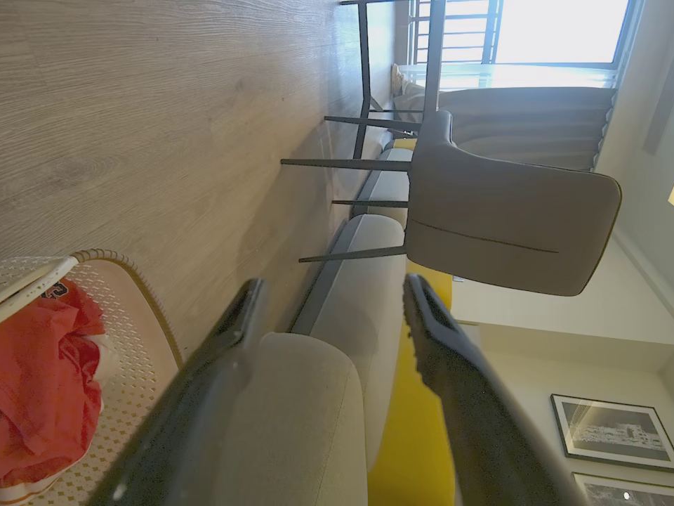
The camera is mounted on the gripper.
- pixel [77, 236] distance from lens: 0.48 m
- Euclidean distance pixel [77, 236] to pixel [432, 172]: 0.87 m
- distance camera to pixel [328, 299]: 1.30 m
